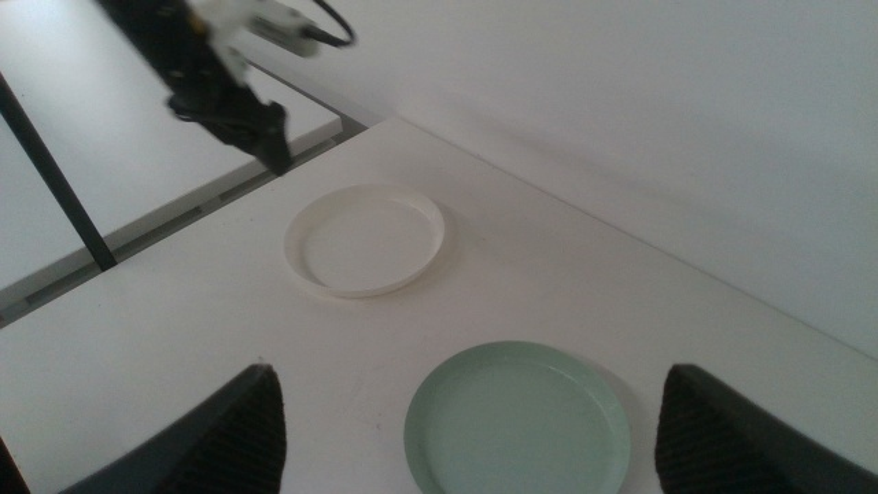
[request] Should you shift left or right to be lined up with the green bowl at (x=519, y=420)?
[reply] Right
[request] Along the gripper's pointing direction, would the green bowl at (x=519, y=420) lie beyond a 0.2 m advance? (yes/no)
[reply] Yes
